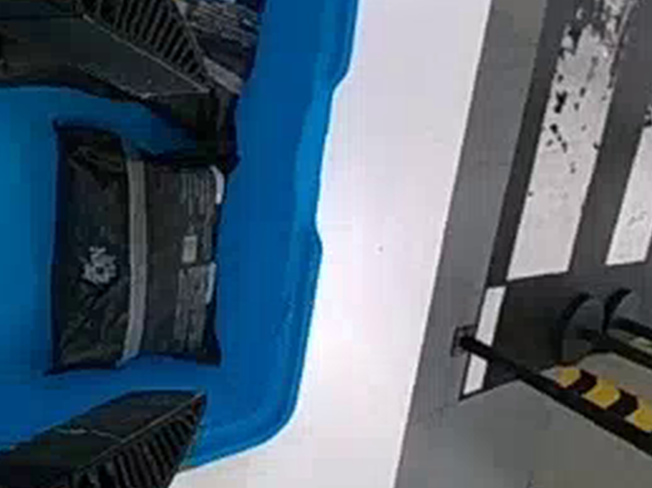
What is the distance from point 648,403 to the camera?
2.06 meters

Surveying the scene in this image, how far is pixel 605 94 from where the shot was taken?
6.138 feet

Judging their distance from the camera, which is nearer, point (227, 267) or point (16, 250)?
point (16, 250)

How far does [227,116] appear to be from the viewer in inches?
11.59

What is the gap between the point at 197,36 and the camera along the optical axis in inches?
9.73

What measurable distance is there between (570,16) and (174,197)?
5.713 ft

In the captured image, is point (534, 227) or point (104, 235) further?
point (534, 227)

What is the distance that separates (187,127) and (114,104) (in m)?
0.04

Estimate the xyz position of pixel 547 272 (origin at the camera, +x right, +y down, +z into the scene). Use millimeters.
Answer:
(857, 113, 2015)

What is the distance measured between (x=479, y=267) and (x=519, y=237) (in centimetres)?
21.2

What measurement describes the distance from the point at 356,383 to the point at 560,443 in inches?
89.46

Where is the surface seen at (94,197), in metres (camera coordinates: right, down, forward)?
(-0.105, -0.022, 0.268)

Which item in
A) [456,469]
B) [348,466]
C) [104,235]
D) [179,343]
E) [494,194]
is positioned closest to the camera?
[104,235]

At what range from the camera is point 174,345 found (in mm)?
312

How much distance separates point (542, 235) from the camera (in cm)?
191.2

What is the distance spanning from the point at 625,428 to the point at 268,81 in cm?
146.3

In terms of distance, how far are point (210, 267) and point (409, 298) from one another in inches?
8.20

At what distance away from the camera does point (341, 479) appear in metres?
0.48

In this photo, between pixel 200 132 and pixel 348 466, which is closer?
pixel 200 132

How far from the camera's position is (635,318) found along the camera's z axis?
263.1 cm

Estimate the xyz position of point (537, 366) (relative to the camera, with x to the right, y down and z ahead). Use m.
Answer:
(0.883, 0.513, 2.179)

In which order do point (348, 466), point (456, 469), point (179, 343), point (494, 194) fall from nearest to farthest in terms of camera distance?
point (179, 343) < point (348, 466) < point (494, 194) < point (456, 469)

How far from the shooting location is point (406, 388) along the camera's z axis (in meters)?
0.49
